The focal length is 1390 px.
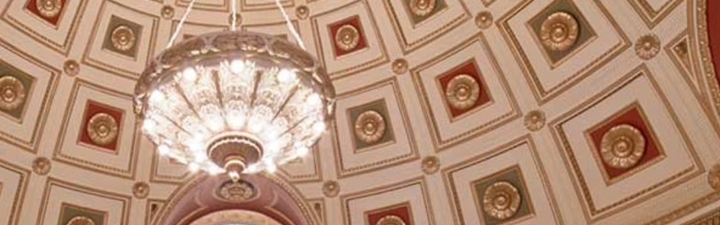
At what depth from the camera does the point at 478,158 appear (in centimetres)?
2462

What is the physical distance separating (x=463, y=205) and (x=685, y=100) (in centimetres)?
466

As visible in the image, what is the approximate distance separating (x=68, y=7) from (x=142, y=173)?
343cm

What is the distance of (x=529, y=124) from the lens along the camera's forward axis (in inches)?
942

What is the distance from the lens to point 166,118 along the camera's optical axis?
1721cm

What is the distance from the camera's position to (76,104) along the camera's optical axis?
24.6m

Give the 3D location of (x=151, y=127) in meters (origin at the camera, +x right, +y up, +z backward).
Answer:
(-2.61, -0.19, -17.35)

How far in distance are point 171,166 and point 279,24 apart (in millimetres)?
3280

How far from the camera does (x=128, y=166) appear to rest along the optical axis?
82.5 ft

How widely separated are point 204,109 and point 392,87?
27.3ft

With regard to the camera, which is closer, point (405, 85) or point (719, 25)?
point (719, 25)

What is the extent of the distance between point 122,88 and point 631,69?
29.2 ft

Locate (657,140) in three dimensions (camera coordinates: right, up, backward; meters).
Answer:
(4.63, -0.44, -22.33)

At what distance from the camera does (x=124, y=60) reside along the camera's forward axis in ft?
81.5

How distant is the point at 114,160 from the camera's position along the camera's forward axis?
25.1 metres

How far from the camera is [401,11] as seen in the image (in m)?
24.4

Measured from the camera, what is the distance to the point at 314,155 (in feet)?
83.2

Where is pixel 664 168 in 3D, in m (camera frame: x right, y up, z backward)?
(4.71, -0.86, -22.19)

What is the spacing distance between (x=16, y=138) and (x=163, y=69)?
7.81 metres

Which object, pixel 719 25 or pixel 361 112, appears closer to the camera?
pixel 719 25
